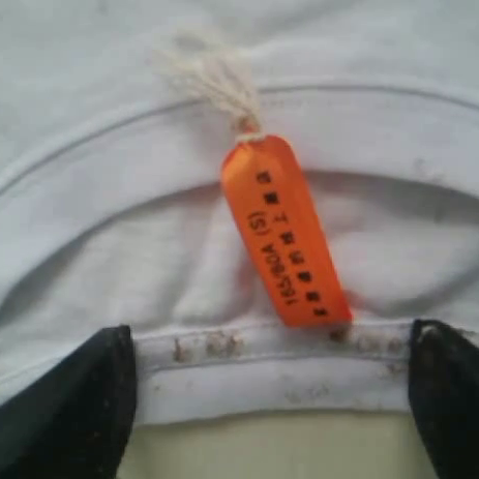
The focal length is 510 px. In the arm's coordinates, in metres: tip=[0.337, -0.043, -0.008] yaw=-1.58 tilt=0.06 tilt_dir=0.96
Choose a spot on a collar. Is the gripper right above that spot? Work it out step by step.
Collar: at (279, 368)
Spot straight below the gripper: (274, 343)
Gap right in the image ≈ 0.002 m
Gap up in the image ≈ -0.007 m
Image right, in the arm's axes = (cos(yaw), sin(yaw)) = (cos(-1.58), sin(-1.58)) = (-0.009, -1.000)
Image up, in the arm's axes = (-sin(yaw), cos(yaw)) = (1.000, -0.009)
Move = gap right * image right + gap up * image up = 0.002 * (-0.009, -1.000) + (-0.007) * (1.000, -0.009) = (-0.007, -0.002) m
Target = tip + move = (0.337, -0.043) + (-0.007, -0.002) = (0.330, -0.045) m
Distance to move = sqrt((-0.007)^2 + (-0.002)^2) = 0.007 m
Lined up (within 0.02 m)? 0.007 < 0.02, so yes
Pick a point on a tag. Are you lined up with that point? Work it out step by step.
Tag: at (283, 233)
Spot straight below the gripper: (274, 343)
Gap right in the image ≈ 0.003 m
Gap up in the image ≈ 0.032 m
Image right, in the arm's axes = (cos(yaw), sin(yaw)) = (cos(-1.58), sin(-1.58)) = (-0.009, -1.000)
Image up, in the arm's axes = (-sin(yaw), cos(yaw)) = (1.000, -0.009)
Move = gap right * image right + gap up * image up = 0.003 * (-0.009, -1.000) + 0.032 * (1.000, -0.009) = (0.032, -0.003) m
Target = tip + move = (0.337, -0.043) + (0.032, -0.003) = (0.369, -0.046) m
Distance to move = sqrt(0.032^2 + (-0.003)^2) = 0.032 m
Lined up (within 0.02 m)? 0.032 >= 0.02, so no
